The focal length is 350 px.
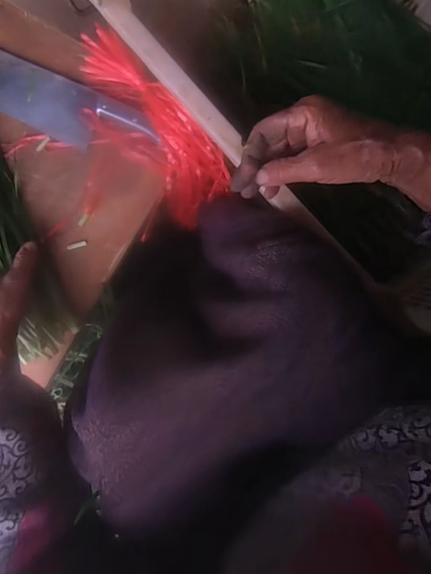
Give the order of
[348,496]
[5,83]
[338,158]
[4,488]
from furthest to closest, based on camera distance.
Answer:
[5,83] → [4,488] → [338,158] → [348,496]

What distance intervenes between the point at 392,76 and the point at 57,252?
0.649m

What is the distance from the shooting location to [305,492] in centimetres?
25.5

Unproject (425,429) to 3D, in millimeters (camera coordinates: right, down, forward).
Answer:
(134, 91, 231)

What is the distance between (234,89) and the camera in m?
0.718

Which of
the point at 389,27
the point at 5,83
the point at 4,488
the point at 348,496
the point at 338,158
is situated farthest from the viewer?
the point at 389,27

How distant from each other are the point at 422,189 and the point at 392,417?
186mm

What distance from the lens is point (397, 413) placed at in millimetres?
254

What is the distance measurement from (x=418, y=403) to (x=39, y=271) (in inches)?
17.33

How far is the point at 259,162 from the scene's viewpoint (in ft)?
1.041

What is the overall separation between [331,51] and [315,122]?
1.641 ft

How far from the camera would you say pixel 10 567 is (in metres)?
0.277

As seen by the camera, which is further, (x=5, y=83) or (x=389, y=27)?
(x=389, y=27)

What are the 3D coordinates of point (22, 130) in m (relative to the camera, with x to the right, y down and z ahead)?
(-0.271, -0.221, 0.484)

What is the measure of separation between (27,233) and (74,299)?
10.7 cm

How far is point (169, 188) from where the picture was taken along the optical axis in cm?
48.5

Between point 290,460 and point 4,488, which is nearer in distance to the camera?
point 290,460

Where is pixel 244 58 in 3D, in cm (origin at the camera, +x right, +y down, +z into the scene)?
(5.7, -45.4, 68.6)

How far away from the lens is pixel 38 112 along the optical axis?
47.1cm

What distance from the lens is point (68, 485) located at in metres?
0.314

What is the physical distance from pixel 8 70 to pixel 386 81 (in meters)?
0.623

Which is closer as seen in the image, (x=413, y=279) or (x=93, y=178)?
(x=93, y=178)

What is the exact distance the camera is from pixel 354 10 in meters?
0.607
